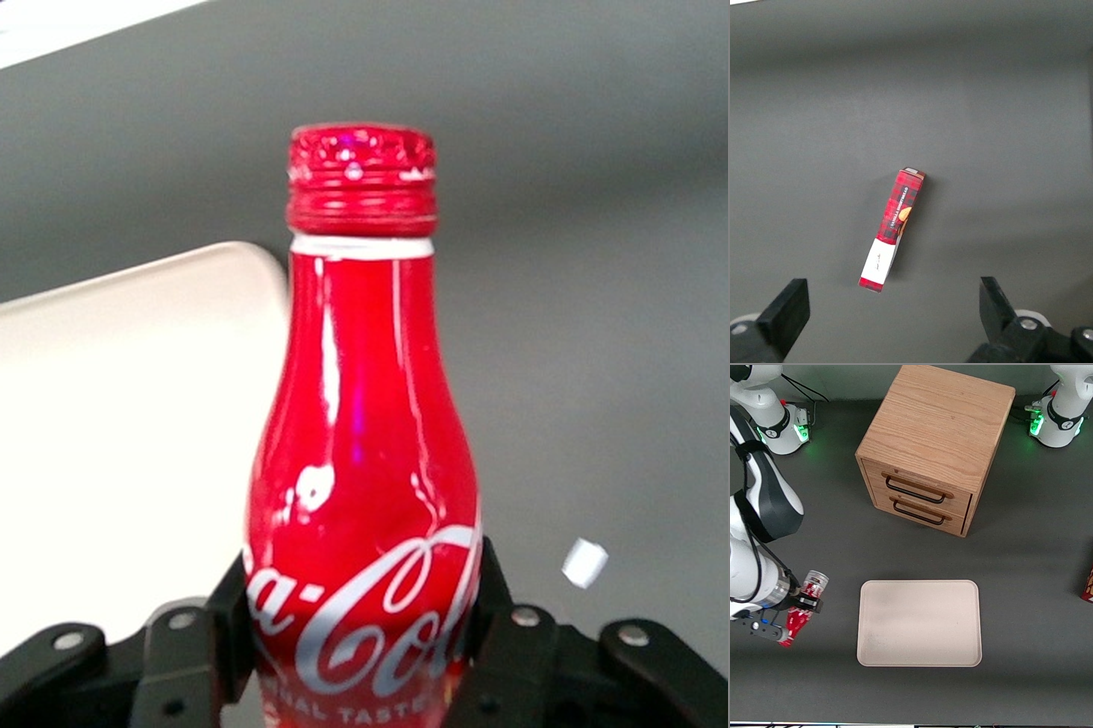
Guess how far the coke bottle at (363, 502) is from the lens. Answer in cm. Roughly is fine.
~10 centimeters
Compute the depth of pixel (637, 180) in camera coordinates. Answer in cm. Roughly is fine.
~37 centimeters
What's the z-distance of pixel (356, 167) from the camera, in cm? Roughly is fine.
~10 centimeters
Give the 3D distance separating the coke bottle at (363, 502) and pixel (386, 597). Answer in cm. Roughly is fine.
~2 centimeters
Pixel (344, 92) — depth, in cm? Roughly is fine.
~39 centimeters
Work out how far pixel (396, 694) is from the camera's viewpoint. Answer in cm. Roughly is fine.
~11 centimeters
